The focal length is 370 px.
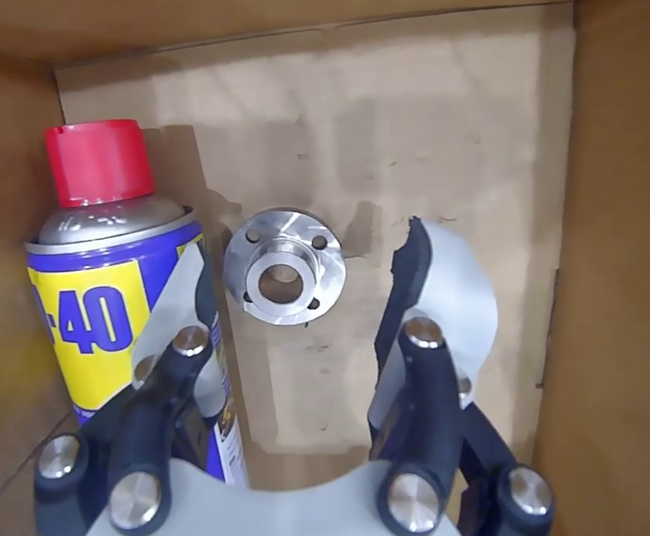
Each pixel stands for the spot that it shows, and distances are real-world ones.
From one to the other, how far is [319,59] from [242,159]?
5.2 centimetres

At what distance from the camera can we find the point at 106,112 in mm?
150

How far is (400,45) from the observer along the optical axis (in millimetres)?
141

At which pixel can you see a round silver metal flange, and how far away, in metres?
(282,276), 0.161 metres

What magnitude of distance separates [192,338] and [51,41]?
0.116 meters

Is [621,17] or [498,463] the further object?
[621,17]

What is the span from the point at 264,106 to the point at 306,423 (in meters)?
0.165

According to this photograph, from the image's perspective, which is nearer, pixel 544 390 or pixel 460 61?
pixel 460 61

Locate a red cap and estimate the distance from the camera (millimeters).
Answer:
(102, 165), 115 millimeters

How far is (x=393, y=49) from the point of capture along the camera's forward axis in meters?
0.142

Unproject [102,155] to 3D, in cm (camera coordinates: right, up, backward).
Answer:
(-7.6, 3.7, -11.5)

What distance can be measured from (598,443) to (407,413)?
13.5 centimetres

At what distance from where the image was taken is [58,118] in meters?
0.147

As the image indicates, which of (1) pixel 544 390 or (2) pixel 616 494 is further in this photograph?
(1) pixel 544 390

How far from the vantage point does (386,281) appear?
17.7 centimetres

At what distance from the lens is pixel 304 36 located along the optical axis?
140mm

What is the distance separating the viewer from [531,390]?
197 mm

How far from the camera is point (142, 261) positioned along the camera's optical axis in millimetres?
115

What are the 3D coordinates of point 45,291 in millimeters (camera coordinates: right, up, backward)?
(-94, -9, -113)
